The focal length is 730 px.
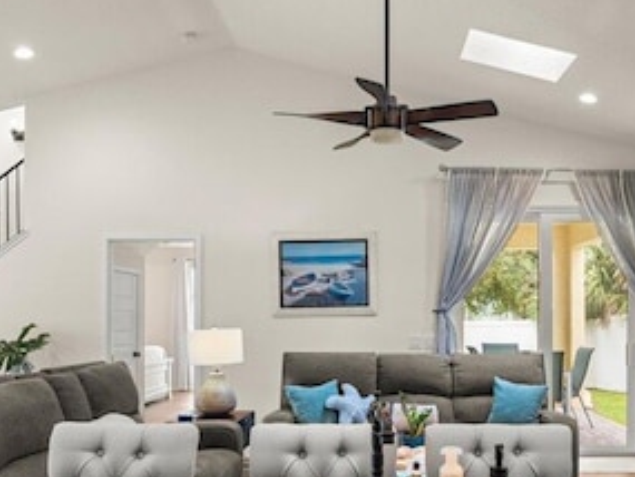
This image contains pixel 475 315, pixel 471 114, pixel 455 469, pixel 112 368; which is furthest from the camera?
pixel 475 315

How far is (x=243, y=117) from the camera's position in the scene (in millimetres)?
6974

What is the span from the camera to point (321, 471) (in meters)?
2.07

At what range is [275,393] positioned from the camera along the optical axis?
6.66 m

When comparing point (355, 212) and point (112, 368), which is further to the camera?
point (355, 212)

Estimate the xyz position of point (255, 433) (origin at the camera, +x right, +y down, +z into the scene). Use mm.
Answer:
(-180, 573, 2105)

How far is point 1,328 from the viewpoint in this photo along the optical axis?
6975 mm

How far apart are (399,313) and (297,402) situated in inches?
63.9

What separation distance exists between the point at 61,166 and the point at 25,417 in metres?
3.50

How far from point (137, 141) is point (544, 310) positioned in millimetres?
4089

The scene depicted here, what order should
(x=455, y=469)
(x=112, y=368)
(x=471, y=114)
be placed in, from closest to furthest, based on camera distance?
1. (x=455, y=469)
2. (x=471, y=114)
3. (x=112, y=368)

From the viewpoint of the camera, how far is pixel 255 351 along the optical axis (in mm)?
6702

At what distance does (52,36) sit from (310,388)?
11.2 feet

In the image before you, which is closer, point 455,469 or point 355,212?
point 455,469

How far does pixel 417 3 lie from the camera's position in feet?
16.0

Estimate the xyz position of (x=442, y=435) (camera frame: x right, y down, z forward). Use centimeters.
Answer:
(37, 58, 208)

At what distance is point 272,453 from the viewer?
2098mm

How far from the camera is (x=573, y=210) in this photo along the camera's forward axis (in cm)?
659

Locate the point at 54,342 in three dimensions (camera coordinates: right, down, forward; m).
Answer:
(-2.44, 0.99, 6.93)

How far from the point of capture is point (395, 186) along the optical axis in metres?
6.70

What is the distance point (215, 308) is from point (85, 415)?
83.1 inches

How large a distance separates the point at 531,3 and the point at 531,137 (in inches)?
96.3

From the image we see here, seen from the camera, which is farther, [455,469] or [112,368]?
[112,368]
